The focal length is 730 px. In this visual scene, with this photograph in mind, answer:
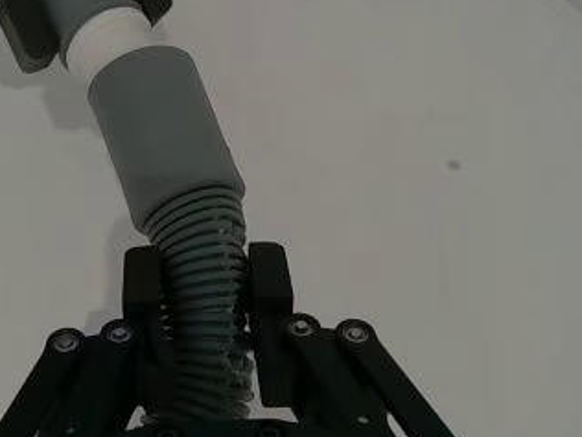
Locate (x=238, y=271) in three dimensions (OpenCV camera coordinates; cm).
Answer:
(-1.2, 1.2, 16.1)

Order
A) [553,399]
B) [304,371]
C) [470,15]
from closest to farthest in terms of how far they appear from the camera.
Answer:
[304,371]
[553,399]
[470,15]

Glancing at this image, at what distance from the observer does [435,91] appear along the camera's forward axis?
1.034 ft

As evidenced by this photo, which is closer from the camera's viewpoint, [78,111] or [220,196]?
[220,196]

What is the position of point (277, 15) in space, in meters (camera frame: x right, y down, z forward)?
(-0.007, -0.089, 0.319)

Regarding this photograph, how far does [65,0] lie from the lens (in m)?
0.163

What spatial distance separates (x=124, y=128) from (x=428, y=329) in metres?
0.131

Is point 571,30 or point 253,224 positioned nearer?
point 253,224

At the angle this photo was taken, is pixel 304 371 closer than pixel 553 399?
Yes

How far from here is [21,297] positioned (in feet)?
0.709

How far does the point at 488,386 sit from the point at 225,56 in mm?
159

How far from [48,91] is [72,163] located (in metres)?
0.034

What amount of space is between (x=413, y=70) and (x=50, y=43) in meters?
0.189

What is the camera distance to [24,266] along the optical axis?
22.2cm

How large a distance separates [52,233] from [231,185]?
3.57 inches

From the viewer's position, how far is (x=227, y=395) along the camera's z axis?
151mm

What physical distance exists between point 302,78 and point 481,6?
11.1 cm

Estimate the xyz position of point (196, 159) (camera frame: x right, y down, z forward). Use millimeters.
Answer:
(-22, -14, 166)

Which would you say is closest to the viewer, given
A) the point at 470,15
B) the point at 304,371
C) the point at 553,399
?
the point at 304,371

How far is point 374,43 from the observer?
1.062 feet

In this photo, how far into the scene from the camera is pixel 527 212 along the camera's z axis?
293mm

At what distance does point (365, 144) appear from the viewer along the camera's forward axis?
28.9cm

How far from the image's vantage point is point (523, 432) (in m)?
0.239
